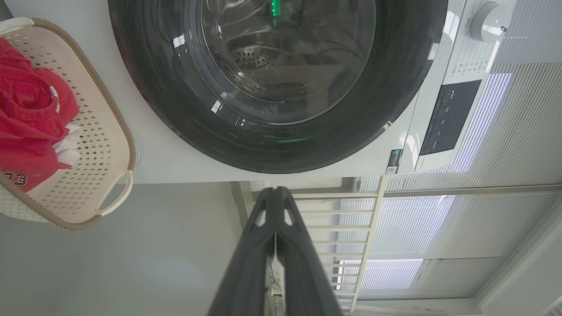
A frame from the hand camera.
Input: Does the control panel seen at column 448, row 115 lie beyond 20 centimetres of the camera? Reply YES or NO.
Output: YES.
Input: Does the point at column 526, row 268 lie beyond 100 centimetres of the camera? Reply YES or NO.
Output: YES.
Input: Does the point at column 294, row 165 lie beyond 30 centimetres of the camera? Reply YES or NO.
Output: YES.
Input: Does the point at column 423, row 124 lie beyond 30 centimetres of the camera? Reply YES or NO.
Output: YES.
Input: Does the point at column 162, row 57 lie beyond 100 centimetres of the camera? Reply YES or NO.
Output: NO.
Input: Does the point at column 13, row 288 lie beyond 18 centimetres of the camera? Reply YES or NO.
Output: YES.
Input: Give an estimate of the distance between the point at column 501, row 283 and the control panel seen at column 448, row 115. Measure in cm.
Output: Approximately 299.6 centimetres.
